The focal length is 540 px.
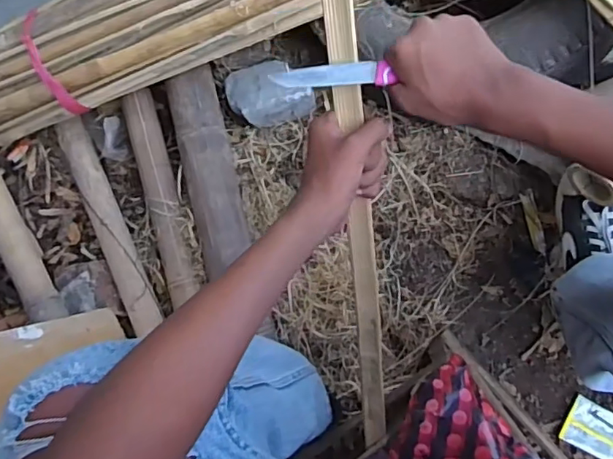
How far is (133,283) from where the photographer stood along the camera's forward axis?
87.2 centimetres

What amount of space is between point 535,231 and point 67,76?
773mm

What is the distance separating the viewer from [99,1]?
82.7 centimetres

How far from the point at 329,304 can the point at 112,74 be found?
48.2cm

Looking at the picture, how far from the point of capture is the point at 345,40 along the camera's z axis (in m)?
0.440

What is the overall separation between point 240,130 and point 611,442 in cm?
78.3

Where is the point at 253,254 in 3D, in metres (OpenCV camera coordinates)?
(-0.039, 0.018, 0.418)

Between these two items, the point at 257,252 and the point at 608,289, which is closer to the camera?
the point at 257,252

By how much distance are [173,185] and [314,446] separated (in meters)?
0.465

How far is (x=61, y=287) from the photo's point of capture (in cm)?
89.4

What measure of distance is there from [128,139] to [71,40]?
0.185m

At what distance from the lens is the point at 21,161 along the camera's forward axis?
0.976 meters

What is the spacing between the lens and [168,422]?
0.335 metres

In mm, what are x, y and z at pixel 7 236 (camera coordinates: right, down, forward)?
(-427, 7, 831)

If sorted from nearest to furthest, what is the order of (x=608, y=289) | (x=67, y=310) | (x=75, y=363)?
1. (x=75, y=363)
2. (x=608, y=289)
3. (x=67, y=310)

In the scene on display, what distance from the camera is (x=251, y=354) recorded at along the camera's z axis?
0.673 metres

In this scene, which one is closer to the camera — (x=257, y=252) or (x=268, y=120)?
(x=257, y=252)

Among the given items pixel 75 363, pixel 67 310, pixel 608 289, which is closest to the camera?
pixel 75 363

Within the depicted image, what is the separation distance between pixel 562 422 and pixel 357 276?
1.731ft

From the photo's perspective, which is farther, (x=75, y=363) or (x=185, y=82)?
(x=185, y=82)

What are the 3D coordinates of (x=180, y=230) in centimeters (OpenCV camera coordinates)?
(-19.4, 0.0, 87.7)

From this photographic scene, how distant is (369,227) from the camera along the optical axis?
0.514 meters

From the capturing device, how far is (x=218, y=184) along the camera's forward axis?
86.7cm
